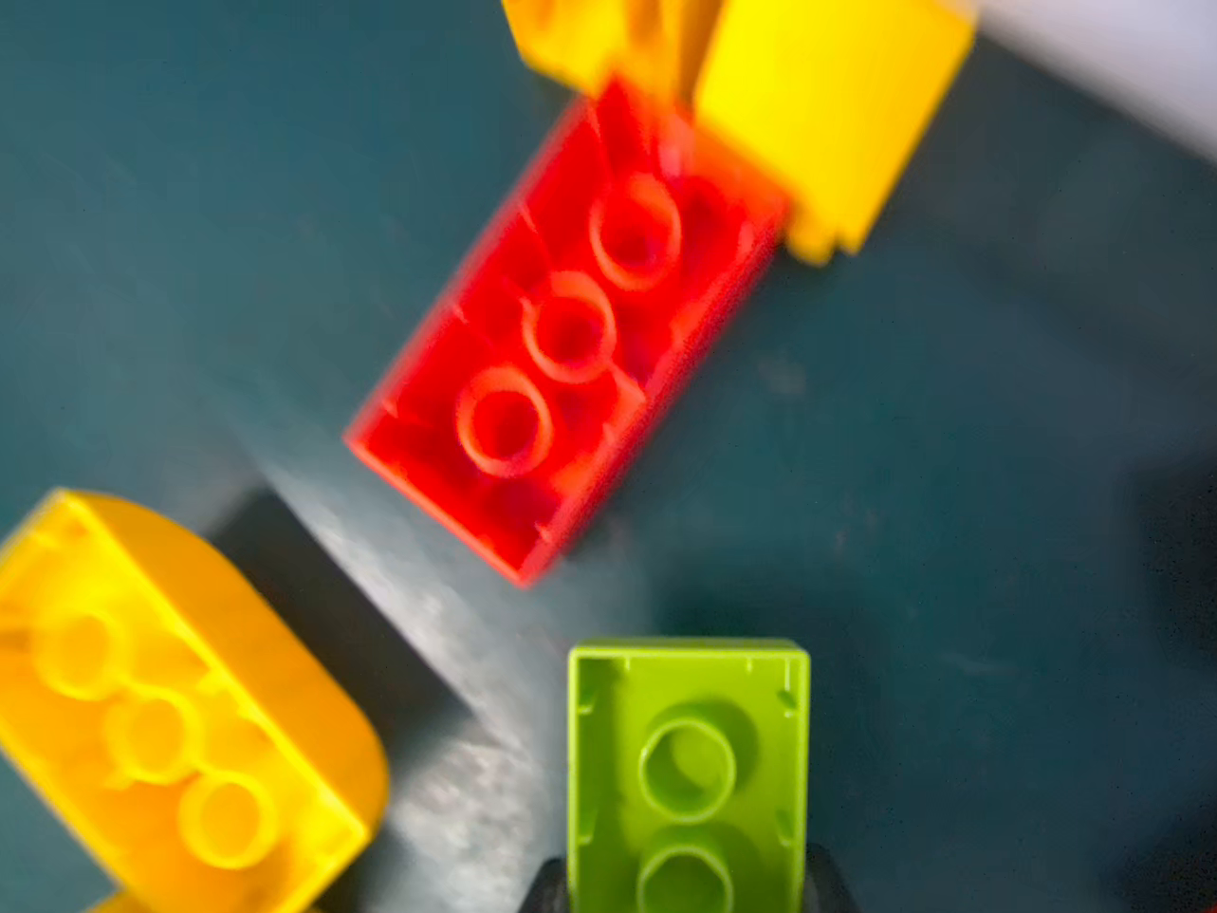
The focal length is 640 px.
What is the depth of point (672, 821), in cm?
8.4
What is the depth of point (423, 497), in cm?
9.1
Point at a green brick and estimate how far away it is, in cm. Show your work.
Location: (687, 714)
Edges: (571, 888), (801, 890)
Span in the image = sqrt((801 - 571)^2 + (890 - 888)^2) = 230 px
Actual span: about 2.9 cm
Distance = focal length * actual span / span in the image = 640 * 2.9 / 230 = 8.1 cm
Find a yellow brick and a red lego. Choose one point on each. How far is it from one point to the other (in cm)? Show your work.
Yellow brick: pixel (188, 737), depth: about 9.3 cm
Red lego: pixel (561, 342), depth: about 9.6 cm
Difference in the image plane: about 7.7 cm
Depth difference = 9.6 - 9.3 = 0.3 cm
Total distance = sqrt(difference in the image plane^2 + depth difference^2) = sqrt(7.7^2 + 0.3^2) = 7.7 cm
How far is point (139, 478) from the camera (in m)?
0.114
